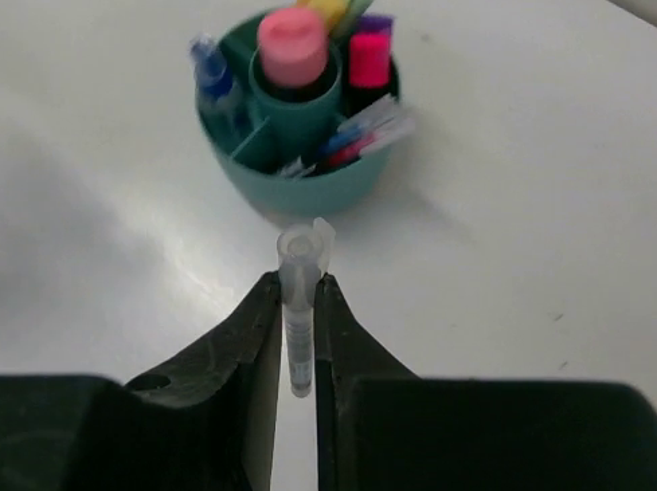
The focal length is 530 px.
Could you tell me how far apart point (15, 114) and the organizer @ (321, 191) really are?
The estimated distance from the organizer @ (321, 191) to point (15, 114) is 34.1 centimetres.
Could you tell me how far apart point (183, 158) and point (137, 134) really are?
The estimated distance from point (137, 134) to point (183, 158) is 5.4 centimetres.
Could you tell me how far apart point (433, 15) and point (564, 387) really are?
The estimated distance from point (564, 387) to point (433, 15) is 54.1 centimetres.
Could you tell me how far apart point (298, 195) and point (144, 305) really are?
The estimated distance from point (144, 305) to point (298, 195) is 16.9 centimetres.
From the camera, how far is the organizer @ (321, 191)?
The z-distance from the camera to the organizer @ (321, 191) is 36.6 centimetres.
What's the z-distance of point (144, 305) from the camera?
The distance from the camera to point (144, 305) is 43.5 centimetres.
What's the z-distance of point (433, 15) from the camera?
Point (433, 15) has a depth from the camera of 51.3 centimetres.
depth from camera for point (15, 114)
From the lens, point (15, 114) is about 50.0 centimetres away.
